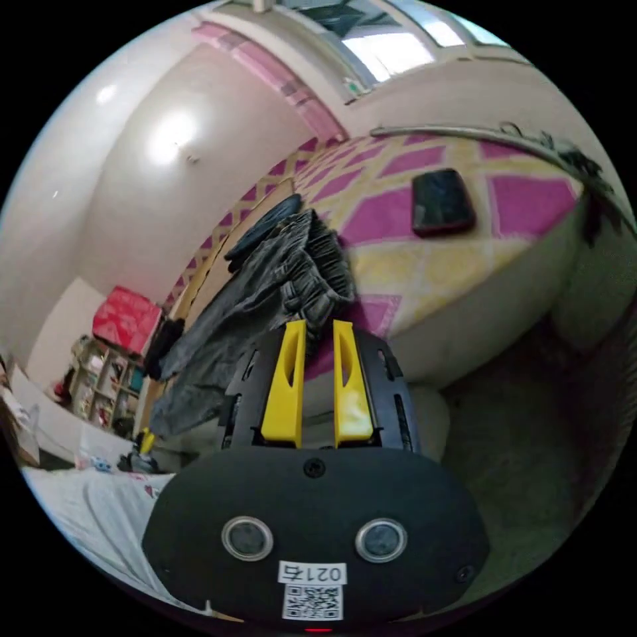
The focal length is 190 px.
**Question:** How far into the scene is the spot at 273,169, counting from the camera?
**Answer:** Approx. 157 cm.

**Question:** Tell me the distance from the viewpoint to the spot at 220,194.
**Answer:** Approx. 164 cm.

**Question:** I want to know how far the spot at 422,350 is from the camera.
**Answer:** Approx. 22 cm.

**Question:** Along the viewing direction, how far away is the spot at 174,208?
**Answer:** Approx. 159 cm.

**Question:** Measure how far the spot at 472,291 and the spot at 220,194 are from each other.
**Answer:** Approx. 241 cm.

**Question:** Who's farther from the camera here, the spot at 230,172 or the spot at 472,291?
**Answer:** The spot at 230,172.

